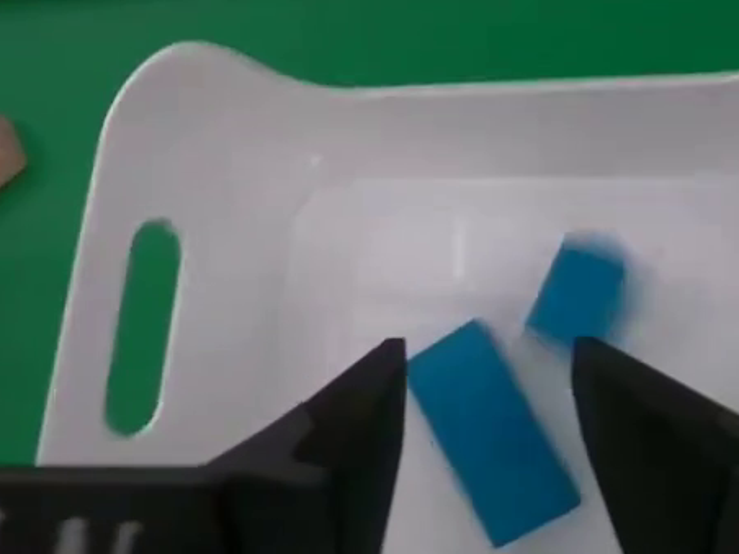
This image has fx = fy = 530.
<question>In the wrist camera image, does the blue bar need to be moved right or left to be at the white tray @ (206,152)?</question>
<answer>Left</answer>
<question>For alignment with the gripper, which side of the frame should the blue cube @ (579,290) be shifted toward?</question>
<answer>Left</answer>
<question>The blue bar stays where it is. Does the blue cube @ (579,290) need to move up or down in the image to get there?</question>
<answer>Down</answer>
